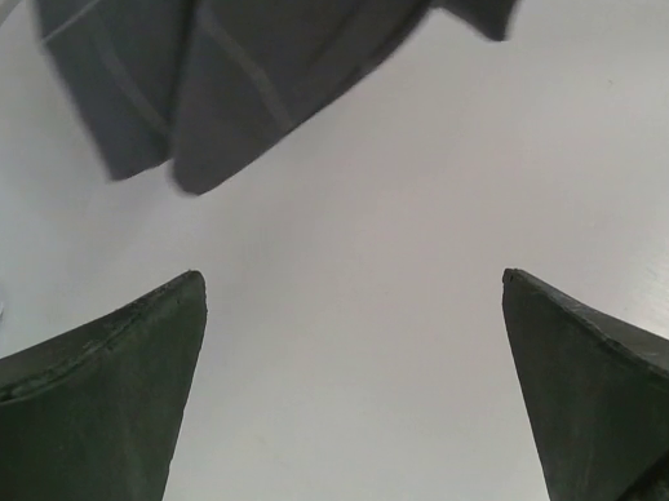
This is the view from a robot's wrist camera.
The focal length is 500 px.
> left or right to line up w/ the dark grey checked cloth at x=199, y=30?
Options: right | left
left
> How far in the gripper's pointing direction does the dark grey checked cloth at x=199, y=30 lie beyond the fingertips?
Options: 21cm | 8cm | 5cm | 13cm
8cm
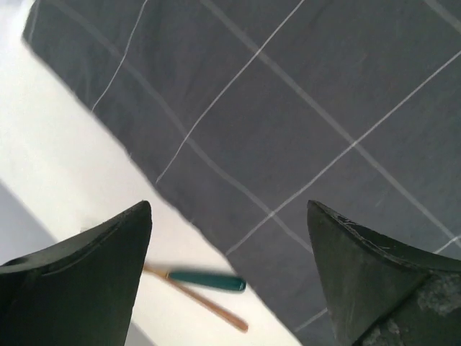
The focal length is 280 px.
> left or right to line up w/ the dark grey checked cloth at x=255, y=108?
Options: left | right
right
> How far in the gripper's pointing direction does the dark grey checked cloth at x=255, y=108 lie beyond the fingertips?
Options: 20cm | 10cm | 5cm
10cm
